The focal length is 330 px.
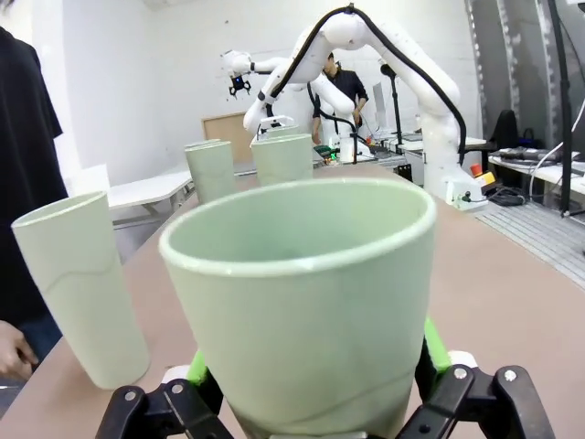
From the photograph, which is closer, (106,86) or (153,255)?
(153,255)

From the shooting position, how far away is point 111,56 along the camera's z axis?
2.11 m

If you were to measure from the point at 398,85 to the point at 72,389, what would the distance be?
339.8 centimetres

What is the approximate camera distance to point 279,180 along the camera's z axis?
1.458 feet

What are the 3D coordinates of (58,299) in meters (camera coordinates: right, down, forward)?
(-0.175, 0.054, 0.197)

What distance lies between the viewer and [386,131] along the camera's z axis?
2985 mm

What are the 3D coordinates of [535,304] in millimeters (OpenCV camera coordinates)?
(239, 78, 263)

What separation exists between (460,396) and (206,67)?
12.531ft

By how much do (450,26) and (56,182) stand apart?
4.22 m

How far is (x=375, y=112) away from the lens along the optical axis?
2.99 metres

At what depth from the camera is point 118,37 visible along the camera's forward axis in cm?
221.0

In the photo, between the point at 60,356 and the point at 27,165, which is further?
the point at 27,165

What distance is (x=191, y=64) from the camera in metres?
3.26

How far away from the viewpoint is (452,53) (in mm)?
3304

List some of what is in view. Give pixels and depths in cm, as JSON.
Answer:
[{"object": "cup", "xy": [302, 293], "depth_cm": 6.4}]

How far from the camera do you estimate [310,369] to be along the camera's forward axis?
0.07 m

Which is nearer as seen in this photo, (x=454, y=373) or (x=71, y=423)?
(x=454, y=373)

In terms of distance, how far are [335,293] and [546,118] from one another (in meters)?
3.62
